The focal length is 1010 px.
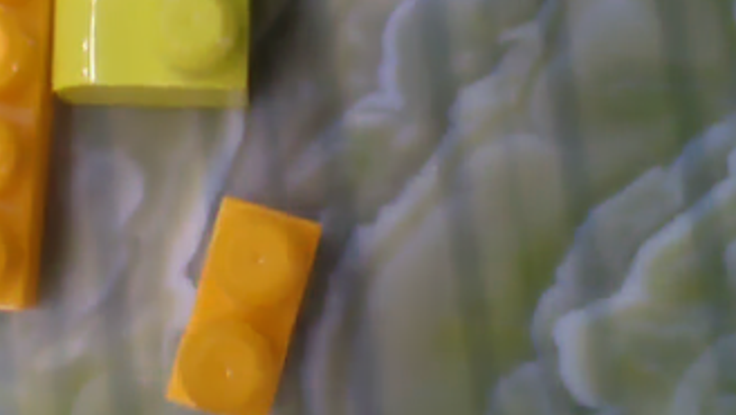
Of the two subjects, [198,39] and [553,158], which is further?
[553,158]

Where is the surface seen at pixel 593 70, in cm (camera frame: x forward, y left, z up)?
(35.5, -7.6, 4.7)

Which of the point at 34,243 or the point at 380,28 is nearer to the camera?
the point at 34,243

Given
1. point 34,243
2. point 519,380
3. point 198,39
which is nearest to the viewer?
point 198,39

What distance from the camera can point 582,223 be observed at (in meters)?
0.351

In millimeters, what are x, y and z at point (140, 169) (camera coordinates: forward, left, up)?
(338, 77, 13)

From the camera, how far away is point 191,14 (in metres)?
0.284

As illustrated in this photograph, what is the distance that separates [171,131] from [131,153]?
0.016m

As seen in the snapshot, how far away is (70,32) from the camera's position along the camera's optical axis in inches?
12.11

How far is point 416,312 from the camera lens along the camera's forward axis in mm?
344

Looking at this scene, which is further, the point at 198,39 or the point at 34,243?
the point at 34,243

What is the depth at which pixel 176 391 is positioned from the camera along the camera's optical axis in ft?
0.963

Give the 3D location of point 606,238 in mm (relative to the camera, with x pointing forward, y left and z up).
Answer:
(352, -79, -10)

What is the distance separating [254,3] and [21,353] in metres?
0.142

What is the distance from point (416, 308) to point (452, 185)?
4.3 cm

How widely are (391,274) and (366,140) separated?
0.046 metres

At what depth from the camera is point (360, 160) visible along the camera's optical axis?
0.345m

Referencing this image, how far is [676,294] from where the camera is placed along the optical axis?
1.156 ft

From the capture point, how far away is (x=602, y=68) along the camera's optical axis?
1.167 feet

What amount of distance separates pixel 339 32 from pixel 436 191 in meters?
0.064

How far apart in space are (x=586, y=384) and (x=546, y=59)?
0.361 ft

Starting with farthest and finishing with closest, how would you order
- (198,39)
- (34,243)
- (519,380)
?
(519,380) → (34,243) → (198,39)

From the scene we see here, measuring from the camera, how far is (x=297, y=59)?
0.346 meters
